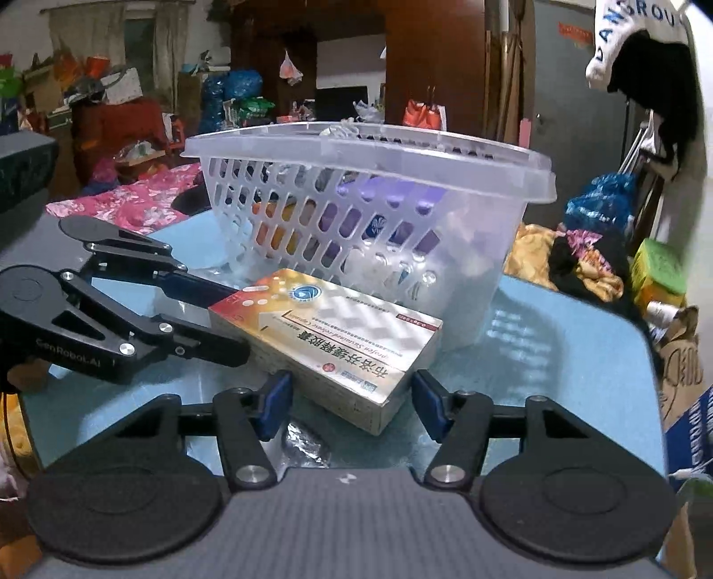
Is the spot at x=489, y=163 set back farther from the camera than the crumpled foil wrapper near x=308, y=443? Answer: No.
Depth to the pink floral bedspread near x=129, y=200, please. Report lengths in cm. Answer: Somewhere near 126.7 centimetres.
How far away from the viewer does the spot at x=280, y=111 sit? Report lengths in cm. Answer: The camera is 277.1 centimetres from the spot at x=280, y=111.
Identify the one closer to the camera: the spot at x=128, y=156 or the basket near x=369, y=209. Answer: It looks like the basket near x=369, y=209 is nearer.
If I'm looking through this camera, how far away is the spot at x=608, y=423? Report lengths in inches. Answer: 6.0 inches from the camera.
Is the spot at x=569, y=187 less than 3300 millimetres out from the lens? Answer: Yes.
